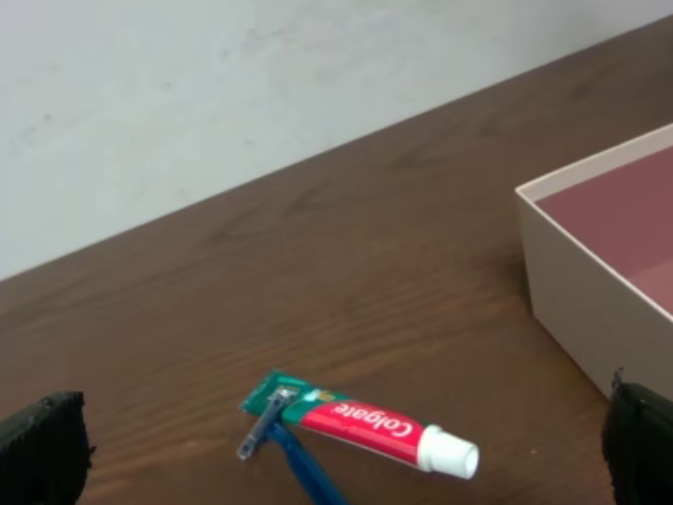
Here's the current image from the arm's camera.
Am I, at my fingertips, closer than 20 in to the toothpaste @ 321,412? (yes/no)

yes

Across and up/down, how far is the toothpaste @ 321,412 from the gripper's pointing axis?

left by 0.3 in, down by 5.9 in

